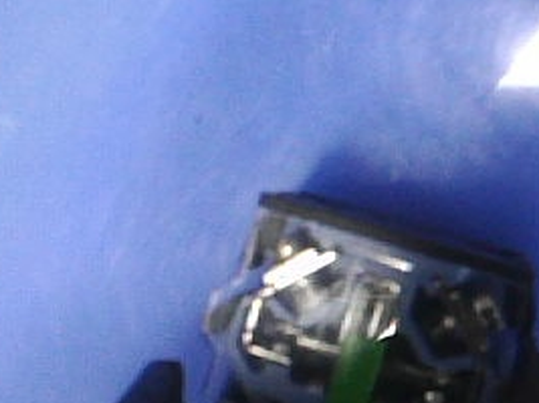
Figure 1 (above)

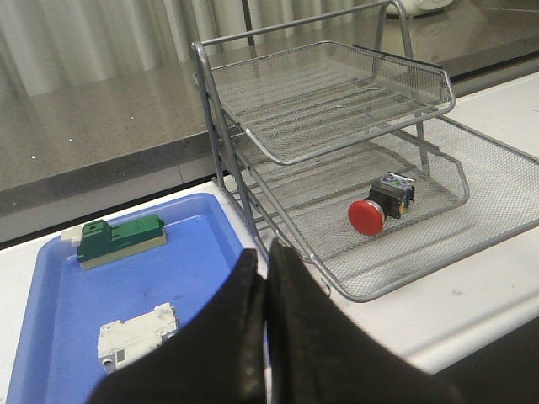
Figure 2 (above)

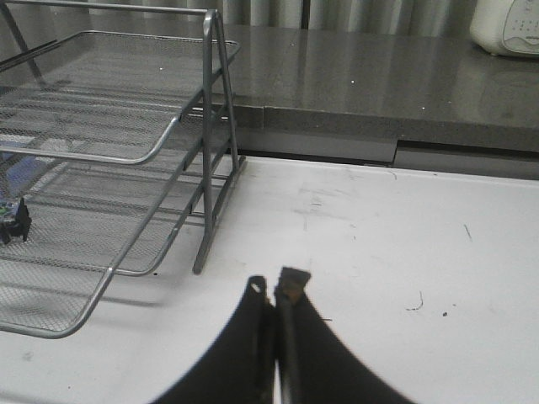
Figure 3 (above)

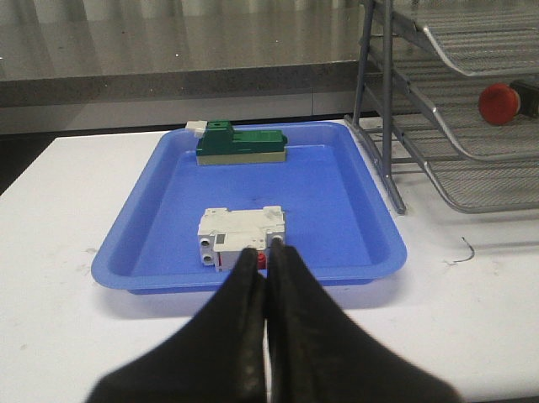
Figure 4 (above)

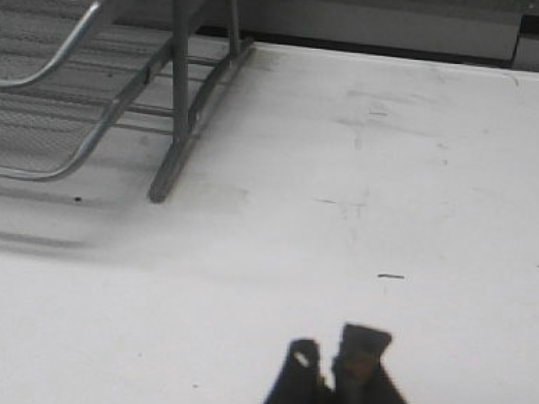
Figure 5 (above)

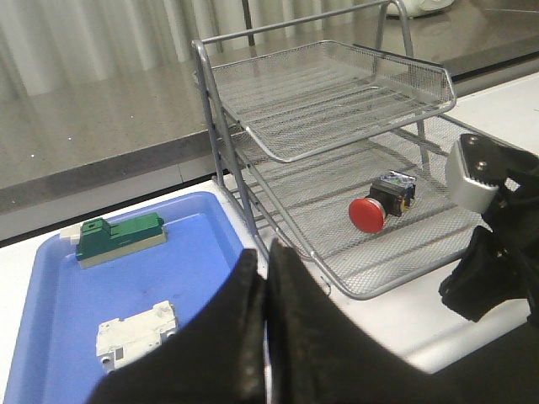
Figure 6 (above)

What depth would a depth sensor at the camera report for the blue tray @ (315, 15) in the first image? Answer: 13.9 centimeters.
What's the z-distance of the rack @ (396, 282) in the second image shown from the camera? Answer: 35.2 centimeters.
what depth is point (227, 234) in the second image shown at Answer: 55.5 centimeters.
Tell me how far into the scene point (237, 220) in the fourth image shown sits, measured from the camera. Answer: 37.8 centimeters.
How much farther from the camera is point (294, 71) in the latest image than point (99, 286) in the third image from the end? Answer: 36.1 centimeters.
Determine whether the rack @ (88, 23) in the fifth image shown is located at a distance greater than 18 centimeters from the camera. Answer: Yes.
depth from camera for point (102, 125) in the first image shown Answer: 14.8 centimeters.
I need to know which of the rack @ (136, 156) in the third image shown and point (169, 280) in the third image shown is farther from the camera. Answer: Point (169, 280) in the third image shown.
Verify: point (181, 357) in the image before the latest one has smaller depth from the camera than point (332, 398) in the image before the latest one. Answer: No.
